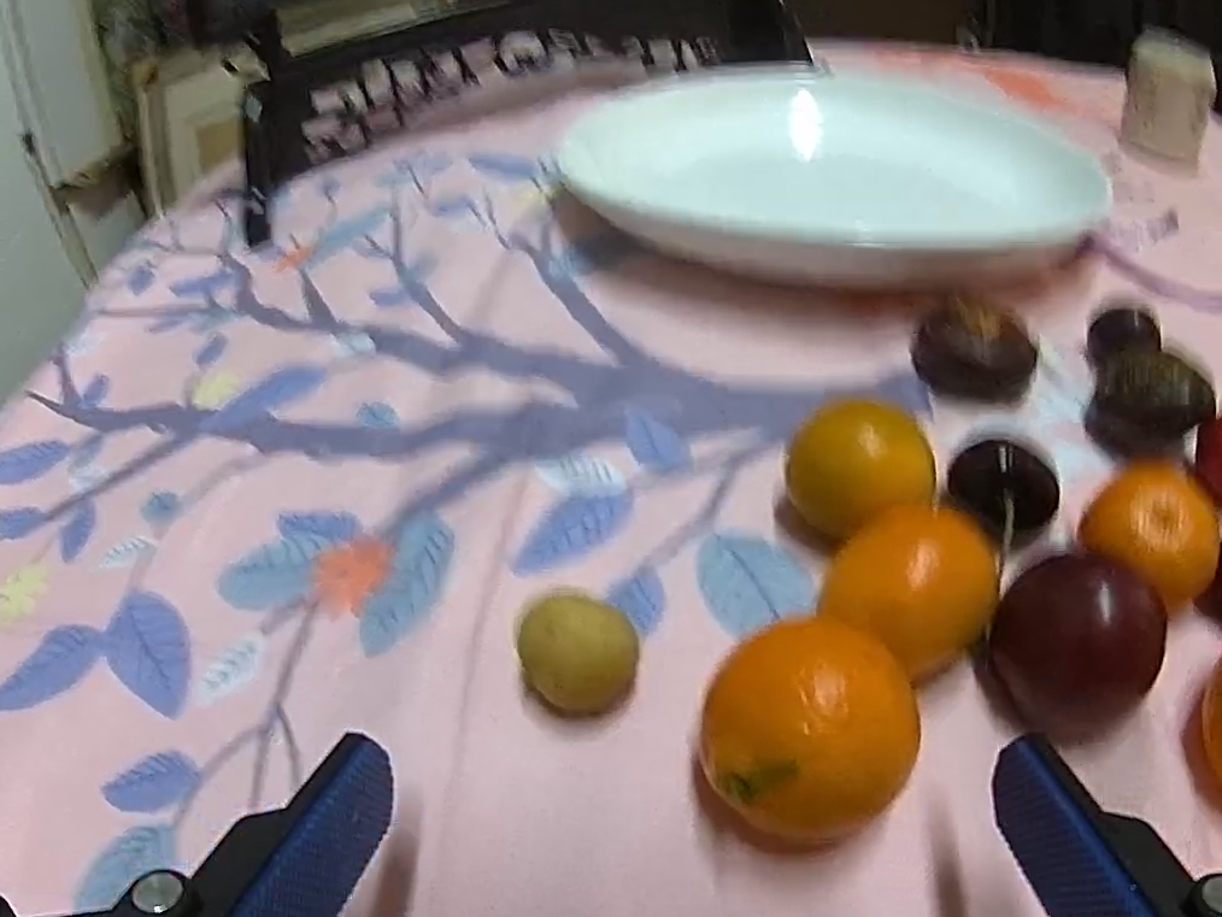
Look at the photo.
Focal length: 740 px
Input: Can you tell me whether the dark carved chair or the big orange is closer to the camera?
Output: big orange
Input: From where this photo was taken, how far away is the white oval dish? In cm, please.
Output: 32.9
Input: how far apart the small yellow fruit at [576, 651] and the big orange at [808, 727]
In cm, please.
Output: 5.2
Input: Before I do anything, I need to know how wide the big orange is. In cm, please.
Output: 3.8
